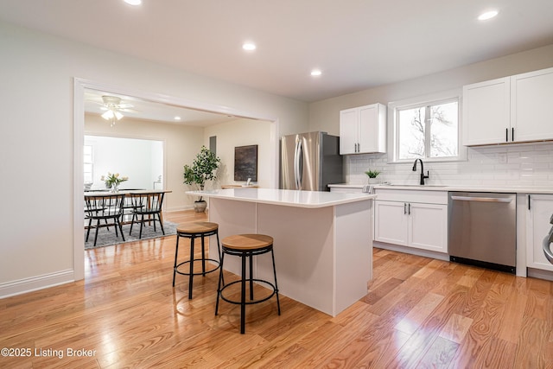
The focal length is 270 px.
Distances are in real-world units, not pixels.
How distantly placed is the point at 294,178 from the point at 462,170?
95.9 inches

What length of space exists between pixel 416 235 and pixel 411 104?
196cm

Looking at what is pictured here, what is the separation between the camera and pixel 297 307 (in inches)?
87.8

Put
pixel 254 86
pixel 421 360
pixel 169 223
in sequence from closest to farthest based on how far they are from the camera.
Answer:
1. pixel 421 360
2. pixel 254 86
3. pixel 169 223

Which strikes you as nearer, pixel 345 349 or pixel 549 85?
pixel 345 349

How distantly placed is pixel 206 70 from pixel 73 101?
162 cm

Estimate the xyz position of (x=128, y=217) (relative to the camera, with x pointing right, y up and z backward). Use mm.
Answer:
(-3646, -808, -6758)

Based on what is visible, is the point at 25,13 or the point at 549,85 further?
the point at 549,85

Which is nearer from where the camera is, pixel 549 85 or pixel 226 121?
pixel 549 85

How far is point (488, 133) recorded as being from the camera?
3.21 meters

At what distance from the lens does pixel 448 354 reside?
5.37 ft

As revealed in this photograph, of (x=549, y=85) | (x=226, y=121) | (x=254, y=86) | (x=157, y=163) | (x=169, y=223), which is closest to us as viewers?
(x=549, y=85)

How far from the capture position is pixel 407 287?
2.62 meters

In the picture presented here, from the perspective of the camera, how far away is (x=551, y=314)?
207cm

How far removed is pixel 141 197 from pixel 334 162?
358 centimetres

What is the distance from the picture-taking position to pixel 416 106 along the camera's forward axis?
13.6 feet

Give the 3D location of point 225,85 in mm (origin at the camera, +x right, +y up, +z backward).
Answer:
(-772, 1518, -4195)

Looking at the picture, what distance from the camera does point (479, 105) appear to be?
3.28 m

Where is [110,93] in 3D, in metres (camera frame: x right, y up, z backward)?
(-1.90, 1.04, -3.14)

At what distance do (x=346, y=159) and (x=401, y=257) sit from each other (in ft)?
6.50

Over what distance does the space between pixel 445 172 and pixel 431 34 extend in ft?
6.16

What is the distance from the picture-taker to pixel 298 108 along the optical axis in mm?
5391

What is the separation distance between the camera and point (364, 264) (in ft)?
7.91
